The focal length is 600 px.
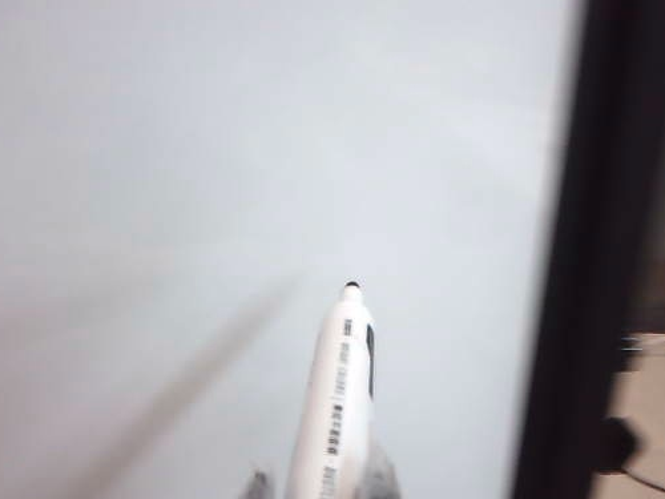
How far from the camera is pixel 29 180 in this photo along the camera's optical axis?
232 millimetres

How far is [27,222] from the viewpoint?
23.8cm

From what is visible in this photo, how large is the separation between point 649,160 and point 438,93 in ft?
0.260

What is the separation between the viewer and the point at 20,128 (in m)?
0.225

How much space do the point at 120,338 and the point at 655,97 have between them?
0.224 meters

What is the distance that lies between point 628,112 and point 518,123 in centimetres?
3.8

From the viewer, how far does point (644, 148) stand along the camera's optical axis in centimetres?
20.9

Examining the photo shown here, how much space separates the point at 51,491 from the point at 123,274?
11.9cm

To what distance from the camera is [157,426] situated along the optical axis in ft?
0.895

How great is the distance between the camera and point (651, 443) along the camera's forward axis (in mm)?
1568

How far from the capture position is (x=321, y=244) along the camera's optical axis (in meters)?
0.240

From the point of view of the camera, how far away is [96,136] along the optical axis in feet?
0.740

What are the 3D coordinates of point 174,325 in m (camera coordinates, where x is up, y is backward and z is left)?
(-0.031, -0.254, 0.064)

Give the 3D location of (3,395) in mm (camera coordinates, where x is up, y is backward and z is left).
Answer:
(-62, -267, 139)
